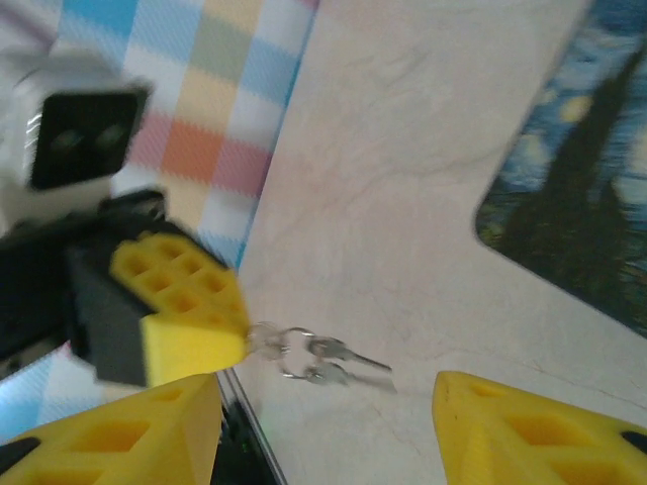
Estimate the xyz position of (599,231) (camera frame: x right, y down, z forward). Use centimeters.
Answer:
(10.3, -0.4, 14.5)

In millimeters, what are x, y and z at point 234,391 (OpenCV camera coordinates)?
(-128, 224, 599)

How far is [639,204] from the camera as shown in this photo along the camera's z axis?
136mm

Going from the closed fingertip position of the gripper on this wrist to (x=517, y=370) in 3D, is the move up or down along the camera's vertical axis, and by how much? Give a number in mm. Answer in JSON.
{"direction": "down", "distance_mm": 42}

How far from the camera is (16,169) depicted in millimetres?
140

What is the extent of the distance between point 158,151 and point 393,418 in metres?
0.548

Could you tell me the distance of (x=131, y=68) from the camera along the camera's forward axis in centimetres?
60.1

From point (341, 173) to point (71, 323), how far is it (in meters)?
0.348

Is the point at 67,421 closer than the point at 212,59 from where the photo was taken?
Yes

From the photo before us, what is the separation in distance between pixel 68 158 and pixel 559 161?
0.193 m

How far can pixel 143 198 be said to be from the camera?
20.8cm

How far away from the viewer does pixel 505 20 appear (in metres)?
0.303

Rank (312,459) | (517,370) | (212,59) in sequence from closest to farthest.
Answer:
1. (517,370)
2. (312,459)
3. (212,59)

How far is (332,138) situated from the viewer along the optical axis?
50.3cm

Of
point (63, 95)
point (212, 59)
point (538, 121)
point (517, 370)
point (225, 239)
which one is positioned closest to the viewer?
point (63, 95)

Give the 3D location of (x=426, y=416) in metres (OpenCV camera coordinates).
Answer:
(0.079, 0.127, 0.290)

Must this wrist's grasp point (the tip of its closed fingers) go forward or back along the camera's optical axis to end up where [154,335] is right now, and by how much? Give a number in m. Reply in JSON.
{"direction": "forward", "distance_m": 0.048}

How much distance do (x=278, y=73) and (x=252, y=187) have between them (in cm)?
20.7

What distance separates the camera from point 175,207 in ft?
2.244

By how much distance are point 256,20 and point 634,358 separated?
0.687 meters

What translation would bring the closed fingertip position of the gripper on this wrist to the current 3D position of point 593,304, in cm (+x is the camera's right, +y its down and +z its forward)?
(9.7, -1.3, 4.8)

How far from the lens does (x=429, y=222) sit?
0.328 metres

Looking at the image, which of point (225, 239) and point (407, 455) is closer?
point (407, 455)

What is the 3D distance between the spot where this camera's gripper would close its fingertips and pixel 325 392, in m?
0.332

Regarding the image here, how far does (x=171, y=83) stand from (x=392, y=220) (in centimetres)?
46.5

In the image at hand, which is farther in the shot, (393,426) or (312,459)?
(312,459)

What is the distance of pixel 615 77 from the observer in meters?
0.152
